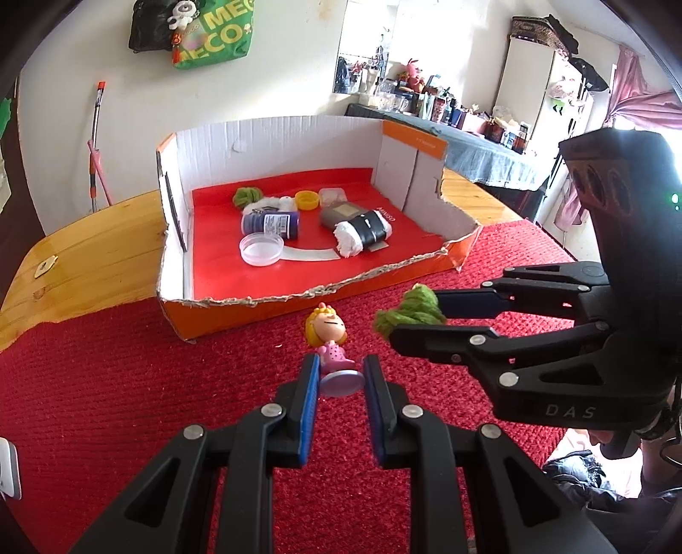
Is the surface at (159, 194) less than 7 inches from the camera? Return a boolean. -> false
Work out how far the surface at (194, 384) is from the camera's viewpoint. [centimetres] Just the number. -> 14.5
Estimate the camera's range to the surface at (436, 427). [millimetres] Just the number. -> 68
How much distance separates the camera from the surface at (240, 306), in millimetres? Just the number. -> 152
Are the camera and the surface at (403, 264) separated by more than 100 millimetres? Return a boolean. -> true
